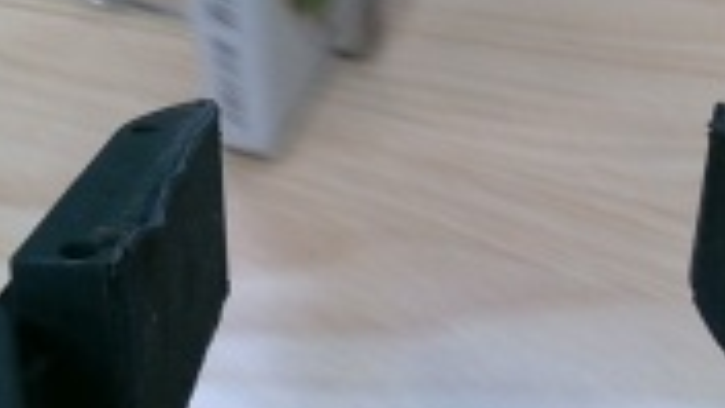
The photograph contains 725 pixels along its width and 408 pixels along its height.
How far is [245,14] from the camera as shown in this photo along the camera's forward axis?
172 millimetres

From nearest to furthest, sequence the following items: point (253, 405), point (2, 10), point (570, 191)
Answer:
point (253, 405) → point (570, 191) → point (2, 10)

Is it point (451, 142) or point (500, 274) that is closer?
point (500, 274)

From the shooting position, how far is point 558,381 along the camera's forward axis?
0.543ft

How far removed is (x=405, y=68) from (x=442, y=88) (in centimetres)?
1.2

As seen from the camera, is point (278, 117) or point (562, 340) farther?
point (278, 117)

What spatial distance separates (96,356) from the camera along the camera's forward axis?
7.3 cm

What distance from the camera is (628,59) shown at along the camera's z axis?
0.722 feet

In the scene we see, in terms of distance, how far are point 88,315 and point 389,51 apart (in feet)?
0.540

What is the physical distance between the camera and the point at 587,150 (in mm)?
201

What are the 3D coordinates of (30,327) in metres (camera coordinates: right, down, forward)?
(-0.026, 0.010, 0.072)

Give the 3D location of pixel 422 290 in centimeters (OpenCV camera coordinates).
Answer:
(1.2, 1.7, 18.0)

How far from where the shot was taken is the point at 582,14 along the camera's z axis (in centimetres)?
23.2

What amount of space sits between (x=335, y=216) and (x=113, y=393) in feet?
0.398

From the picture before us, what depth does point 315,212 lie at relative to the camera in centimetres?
19.4

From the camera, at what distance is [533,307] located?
17.6 centimetres

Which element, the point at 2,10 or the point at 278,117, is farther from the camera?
the point at 2,10

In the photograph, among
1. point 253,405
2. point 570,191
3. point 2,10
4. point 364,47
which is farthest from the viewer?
point 2,10

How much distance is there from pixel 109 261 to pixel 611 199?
0.142 meters

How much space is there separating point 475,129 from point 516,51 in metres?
0.029

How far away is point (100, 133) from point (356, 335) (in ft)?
0.274

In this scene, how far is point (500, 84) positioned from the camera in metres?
0.217

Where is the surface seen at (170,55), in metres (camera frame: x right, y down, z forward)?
(-0.049, -0.038, 0.230)
